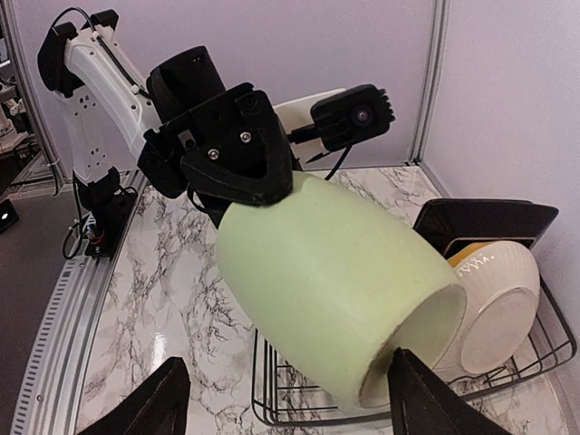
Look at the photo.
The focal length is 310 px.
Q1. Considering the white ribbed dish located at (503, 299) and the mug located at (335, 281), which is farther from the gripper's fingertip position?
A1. white ribbed dish

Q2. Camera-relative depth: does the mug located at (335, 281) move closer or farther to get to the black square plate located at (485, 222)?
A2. farther

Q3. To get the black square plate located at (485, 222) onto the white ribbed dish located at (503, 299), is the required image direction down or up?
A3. down

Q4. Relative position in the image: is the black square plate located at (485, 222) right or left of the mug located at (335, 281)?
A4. right

